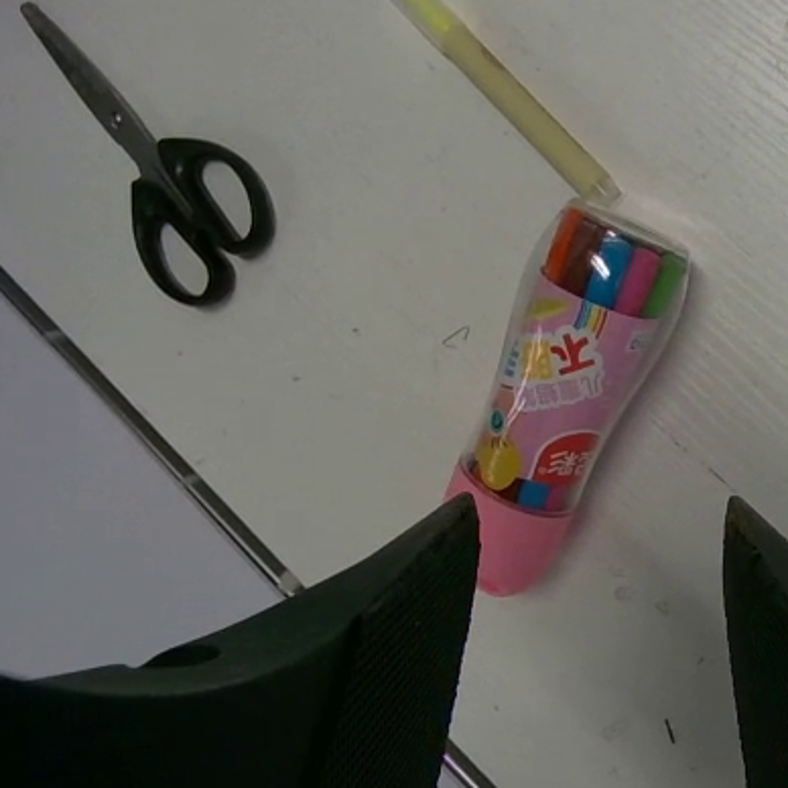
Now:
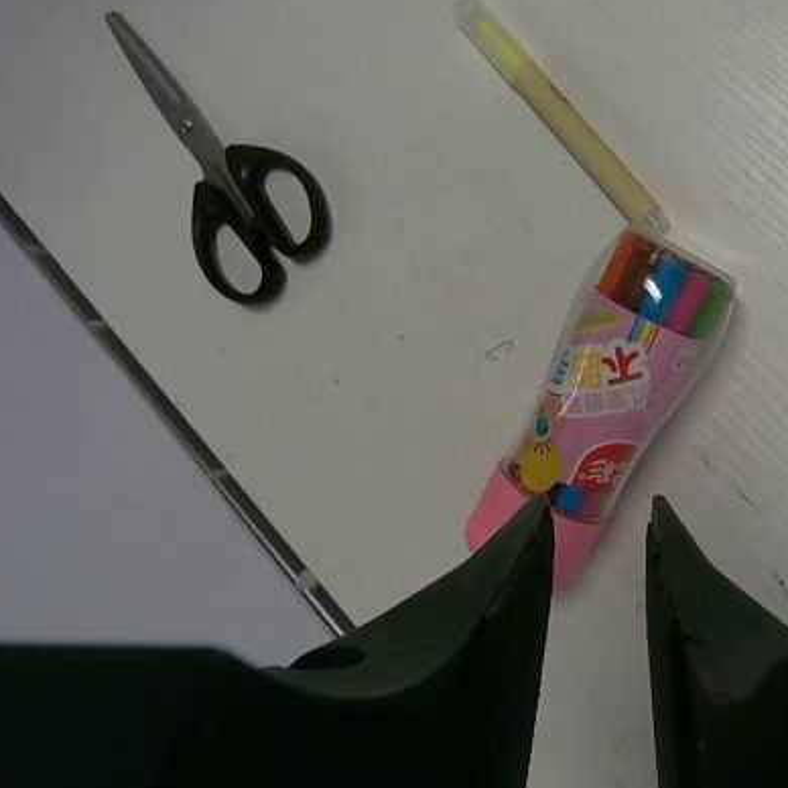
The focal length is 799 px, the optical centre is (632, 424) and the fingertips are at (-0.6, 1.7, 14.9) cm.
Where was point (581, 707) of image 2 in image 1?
[568, 697]
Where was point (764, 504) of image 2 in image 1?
[739, 483]
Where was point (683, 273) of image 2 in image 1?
[629, 250]
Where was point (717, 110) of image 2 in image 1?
[662, 63]
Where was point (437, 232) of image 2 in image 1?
[382, 217]
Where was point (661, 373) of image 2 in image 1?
[614, 357]
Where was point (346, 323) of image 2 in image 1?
[299, 319]
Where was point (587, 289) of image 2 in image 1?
[533, 273]
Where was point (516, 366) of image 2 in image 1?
[475, 353]
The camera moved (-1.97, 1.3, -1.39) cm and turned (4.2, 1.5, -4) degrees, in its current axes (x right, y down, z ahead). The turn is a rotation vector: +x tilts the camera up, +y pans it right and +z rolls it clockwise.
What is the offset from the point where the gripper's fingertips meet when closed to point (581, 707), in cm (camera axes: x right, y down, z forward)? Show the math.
Same point in image 1: (568, 697)
Lens distortion: small
With the camera's turn undone = (568, 697) rotated by (-4.2, -1.5, 4) degrees = (523, 759)
Disparity in x = 523 - 581 = -58 px
Pixels from centre = 523 - 632 = -109 px
Depth = (focal length * move right - pixels from centre * move ahead) / disparity = (799 * (-1.97) - (-109) * (-1.39)) / (-58) = (-1574.03 - 151.51) / (-58) = -1725.54 / (-58) = 29.8 cm
Right of the camera = (x - centre x) * depth / focal length = (581 - 632) * 29.8 / 799 = -1.9 cm
Down from the camera = (y - centre y) * depth / focal length = (707 - 424) * 29.8 / 799 = 10.6 cm
Offset = (right, down, depth) - fingertips = (-1.9, 10.6, 29.8) - (-0.6, 1.7, 14.9) = (-1.3, 8.9, 14.9) cm
Between the fingers? no
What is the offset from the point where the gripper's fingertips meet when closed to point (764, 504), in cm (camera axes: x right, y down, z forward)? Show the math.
Same point in image 1: (739, 483)
Lens distortion: small
With the camera's turn undone = (739, 483) rotated by (-4.2, -1.5, 4) degrees = (712, 549)
Disparity in x = 712 - 764 = -52 px
Pixels from centre = 712 - 632 = 80 px
Depth = (focal length * move right - pixels from centre * move ahead) / disparity = (799 * (-1.97) - 80 * (-1.39)) / (-52) = (-1574.03 - (-111.2)) / (-52) = -1462.83 / (-52) = 28.1 cm
Right of the camera = (x - centre x) * depth / focal length = (764 - 632) * 28.1 / 799 = 4.6 cm
Down from the camera = (y - centre y) * depth / focal length = (504 - 424) * 28.1 / 799 = 2.8 cm
Offset = (right, down, depth) - fingertips = (4.6, 2.8, 28.1) - (-0.6, 1.7, 14.9) = (5.2, 1.1, 13.2) cm
Between the fingers? no
